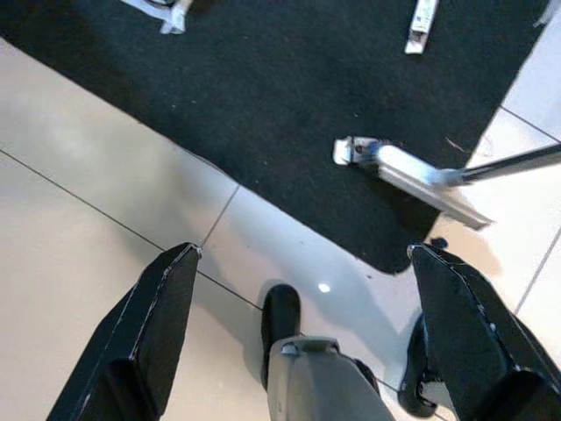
Operator: how far away is the point at (237, 388) from the camera in this shot
In metres, please. Leave out the unit.
Robot: 0.659
Operator: Find the distance between the point at (399, 377) and the camera. In metres, please. Leave out the unit.
Robot: 0.668
Operator: How far does the point at (479, 96) lie from the point of view of this shot? In metres, please. Leave out the unit.
Robot: 0.702
Operator: 0.47 m: is the point at (248, 283) farther than that from the camera? Reply YES or NO.
Robot: YES
